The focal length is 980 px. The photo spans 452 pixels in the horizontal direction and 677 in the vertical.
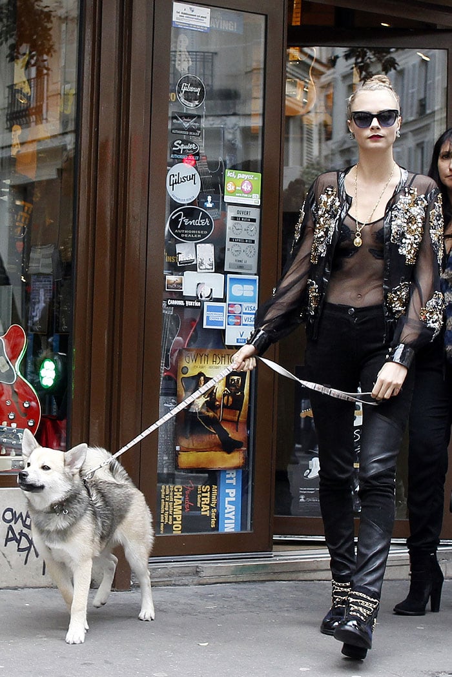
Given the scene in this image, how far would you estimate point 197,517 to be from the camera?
5.50 m

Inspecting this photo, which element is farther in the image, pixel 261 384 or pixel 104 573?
pixel 261 384

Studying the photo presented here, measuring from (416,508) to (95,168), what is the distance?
94.5 inches

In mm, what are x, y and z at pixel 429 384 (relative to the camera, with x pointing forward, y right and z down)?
(4688, 975, 223)

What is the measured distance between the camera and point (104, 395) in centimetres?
509

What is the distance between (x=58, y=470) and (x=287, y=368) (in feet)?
9.21

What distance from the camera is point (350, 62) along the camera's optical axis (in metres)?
6.85

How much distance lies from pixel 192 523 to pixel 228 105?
94.3 inches

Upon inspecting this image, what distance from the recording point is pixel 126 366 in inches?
200

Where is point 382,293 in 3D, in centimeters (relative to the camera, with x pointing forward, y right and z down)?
(400, 64, -19)

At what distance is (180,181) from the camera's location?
5.45 metres

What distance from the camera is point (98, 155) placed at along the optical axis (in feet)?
16.8

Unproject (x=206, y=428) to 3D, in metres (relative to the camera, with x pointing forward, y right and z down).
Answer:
(5.55, -0.11, 0.51)

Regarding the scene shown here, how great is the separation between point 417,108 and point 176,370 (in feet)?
8.61

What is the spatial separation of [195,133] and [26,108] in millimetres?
948

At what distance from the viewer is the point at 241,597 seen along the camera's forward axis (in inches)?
199

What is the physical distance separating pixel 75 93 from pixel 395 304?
2289 mm

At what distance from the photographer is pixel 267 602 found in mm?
4969

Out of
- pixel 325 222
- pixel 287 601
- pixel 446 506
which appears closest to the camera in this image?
pixel 325 222

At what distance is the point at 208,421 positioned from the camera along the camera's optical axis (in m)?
5.55

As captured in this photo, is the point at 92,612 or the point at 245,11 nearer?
the point at 92,612

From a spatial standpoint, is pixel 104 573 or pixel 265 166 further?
pixel 265 166

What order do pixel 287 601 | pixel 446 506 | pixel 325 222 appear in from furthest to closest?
pixel 446 506 → pixel 287 601 → pixel 325 222
